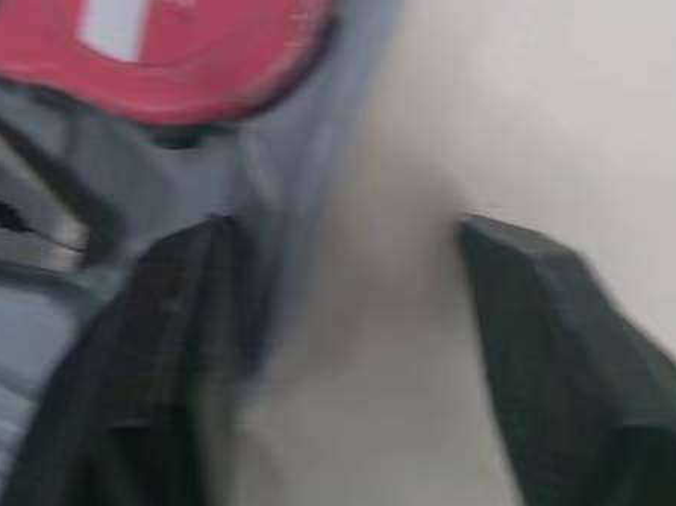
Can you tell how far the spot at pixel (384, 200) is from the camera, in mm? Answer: I'd say 105 mm.
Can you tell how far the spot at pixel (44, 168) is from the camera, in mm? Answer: I'd say 100 mm.
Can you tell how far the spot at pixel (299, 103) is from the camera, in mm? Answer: I'd say 93 mm.
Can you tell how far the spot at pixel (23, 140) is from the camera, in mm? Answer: I'd say 102 mm.
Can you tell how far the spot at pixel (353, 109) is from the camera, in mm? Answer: I'd say 93 mm.
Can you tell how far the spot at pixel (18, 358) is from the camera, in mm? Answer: I'd say 106 mm.
